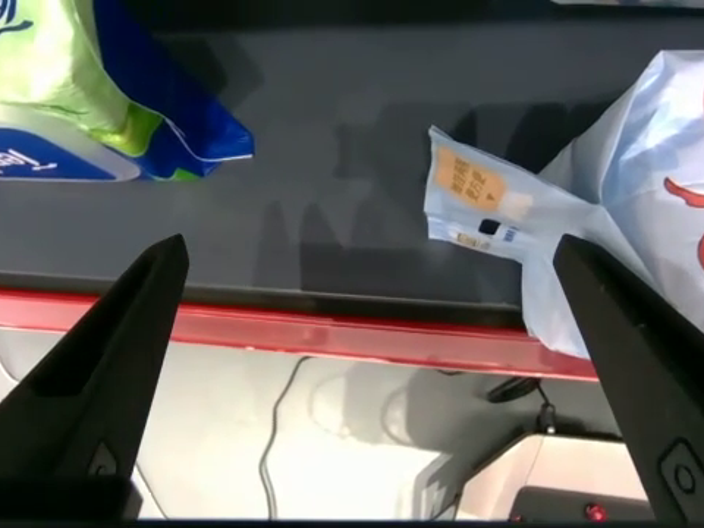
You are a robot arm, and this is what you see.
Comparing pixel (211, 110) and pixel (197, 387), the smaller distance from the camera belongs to pixel (211, 110).
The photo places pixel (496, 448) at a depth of 105.0 centimetres.
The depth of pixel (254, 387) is 111.9 centimetres.
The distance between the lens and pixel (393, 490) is 108.2 centimetres.
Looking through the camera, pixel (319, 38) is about 23.9 centimetres away.
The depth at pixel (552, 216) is 13.1 centimetres.
